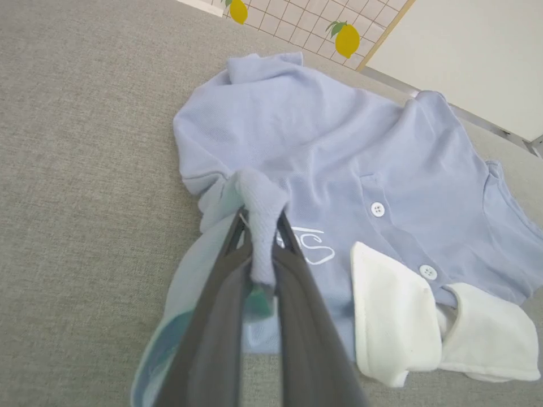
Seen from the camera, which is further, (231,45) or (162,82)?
(231,45)

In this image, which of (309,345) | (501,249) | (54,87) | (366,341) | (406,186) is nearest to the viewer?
(309,345)

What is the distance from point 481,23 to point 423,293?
1199 millimetres

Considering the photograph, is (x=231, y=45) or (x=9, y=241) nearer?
(x=9, y=241)

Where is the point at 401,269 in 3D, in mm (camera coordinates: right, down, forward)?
(85, 43, 188)

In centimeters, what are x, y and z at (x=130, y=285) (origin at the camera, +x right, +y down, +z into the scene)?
(-8.0, 4.7, 15.2)

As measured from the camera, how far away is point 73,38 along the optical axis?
0.214m

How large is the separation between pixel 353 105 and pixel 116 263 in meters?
0.247

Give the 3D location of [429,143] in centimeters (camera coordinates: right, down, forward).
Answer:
(17.1, -6.6, 30.8)

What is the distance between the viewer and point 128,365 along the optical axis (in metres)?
0.138

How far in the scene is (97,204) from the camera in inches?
6.38

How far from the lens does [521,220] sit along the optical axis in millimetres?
337

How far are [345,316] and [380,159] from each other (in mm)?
146

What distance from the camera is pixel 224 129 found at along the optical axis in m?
0.199

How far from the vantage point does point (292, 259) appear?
0.077 m

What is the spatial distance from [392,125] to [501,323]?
190 mm

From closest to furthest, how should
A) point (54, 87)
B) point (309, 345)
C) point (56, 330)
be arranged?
point (309, 345), point (56, 330), point (54, 87)

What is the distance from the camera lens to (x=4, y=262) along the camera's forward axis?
13.2cm

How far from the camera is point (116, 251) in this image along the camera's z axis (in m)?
0.156

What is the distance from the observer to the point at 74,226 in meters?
0.152

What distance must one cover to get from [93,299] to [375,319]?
157 millimetres

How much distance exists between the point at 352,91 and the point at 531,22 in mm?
1160
